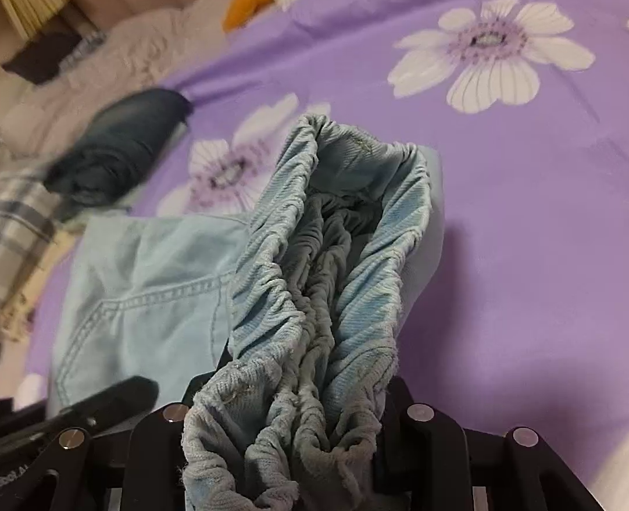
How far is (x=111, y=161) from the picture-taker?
1.421 ft

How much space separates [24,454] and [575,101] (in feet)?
1.291

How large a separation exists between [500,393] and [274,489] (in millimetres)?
120

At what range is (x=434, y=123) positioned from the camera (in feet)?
0.895

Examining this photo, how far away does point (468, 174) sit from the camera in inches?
8.91

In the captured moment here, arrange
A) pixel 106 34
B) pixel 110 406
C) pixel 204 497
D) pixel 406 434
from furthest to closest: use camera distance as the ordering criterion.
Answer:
pixel 106 34
pixel 110 406
pixel 406 434
pixel 204 497

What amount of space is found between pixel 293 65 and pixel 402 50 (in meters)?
0.172

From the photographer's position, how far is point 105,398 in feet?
0.469

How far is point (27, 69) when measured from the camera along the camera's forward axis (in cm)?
89.0

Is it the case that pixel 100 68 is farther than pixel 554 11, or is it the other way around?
pixel 100 68

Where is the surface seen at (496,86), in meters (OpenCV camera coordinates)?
(0.161, -0.147, 0.262)

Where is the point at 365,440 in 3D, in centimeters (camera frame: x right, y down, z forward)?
(1.2, 4.3, 7.6)

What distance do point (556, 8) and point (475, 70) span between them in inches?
6.99

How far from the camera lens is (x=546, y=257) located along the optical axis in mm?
167

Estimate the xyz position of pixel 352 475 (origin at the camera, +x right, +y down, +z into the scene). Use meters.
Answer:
(0.009, 0.050, 0.071)

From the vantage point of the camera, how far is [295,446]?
7.8 centimetres

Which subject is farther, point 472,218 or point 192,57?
point 192,57

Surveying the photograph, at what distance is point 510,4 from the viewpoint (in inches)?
12.54

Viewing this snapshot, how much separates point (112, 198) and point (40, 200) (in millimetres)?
313

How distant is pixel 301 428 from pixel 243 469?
1.8cm

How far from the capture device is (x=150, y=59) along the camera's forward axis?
34.54 inches

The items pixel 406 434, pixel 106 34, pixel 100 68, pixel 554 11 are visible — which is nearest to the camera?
pixel 406 434

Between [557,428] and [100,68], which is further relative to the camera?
[100,68]
